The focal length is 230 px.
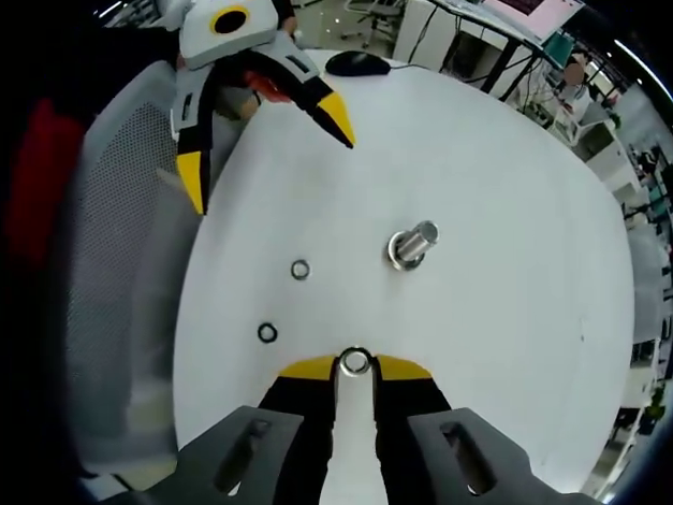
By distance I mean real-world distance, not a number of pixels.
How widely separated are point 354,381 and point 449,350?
97 mm

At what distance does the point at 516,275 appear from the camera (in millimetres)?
213

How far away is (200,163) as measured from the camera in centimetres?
13.3

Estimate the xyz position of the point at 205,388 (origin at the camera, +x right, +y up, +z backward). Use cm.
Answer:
(-13.4, -13.5, -17.2)

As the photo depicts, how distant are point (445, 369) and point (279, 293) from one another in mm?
178

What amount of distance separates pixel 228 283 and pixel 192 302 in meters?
0.047

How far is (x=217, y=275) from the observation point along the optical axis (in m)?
0.203

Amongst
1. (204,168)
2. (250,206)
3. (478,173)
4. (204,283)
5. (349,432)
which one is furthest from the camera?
(478,173)

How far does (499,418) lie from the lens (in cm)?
16.6

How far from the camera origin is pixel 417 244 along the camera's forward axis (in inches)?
6.32

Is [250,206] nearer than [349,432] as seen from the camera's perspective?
No

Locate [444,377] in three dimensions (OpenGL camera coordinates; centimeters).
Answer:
(10.7, -12.4, -18.3)

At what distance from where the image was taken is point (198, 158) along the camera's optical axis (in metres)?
0.130

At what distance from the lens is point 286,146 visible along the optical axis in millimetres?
245

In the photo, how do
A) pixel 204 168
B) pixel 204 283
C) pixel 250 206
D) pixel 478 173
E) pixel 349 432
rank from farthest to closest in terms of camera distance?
1. pixel 478 173
2. pixel 250 206
3. pixel 204 283
4. pixel 349 432
5. pixel 204 168

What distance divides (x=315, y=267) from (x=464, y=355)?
6.92 inches

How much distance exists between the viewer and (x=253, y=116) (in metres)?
0.262

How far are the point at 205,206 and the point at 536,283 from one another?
1.217 ft

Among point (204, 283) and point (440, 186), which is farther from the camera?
point (440, 186)

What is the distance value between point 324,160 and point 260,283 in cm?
14.7

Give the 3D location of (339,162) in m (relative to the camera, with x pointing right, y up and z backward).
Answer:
(0.003, 0.100, -0.240)

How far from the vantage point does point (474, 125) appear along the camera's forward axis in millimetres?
276
